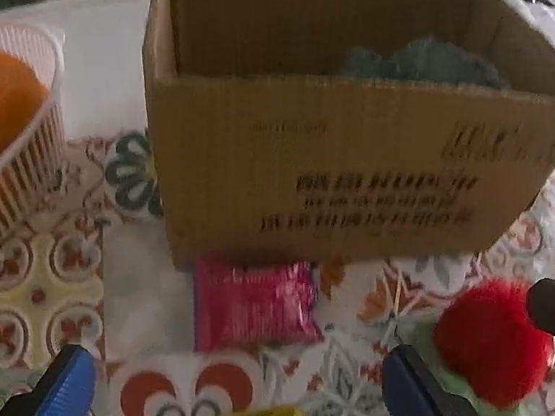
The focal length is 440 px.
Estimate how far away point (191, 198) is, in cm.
21.9
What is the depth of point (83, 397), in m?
0.10
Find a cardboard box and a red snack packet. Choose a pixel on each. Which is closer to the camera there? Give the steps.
Cardboard box: pixel (280, 159), depth ≈ 19.8 cm
Red snack packet: pixel (240, 305), depth ≈ 25.2 cm
Comparison: 19.8 < 25.2
Answer: cardboard box
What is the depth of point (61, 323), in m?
0.27
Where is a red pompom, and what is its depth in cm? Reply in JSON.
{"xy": [488, 341], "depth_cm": 20.4}
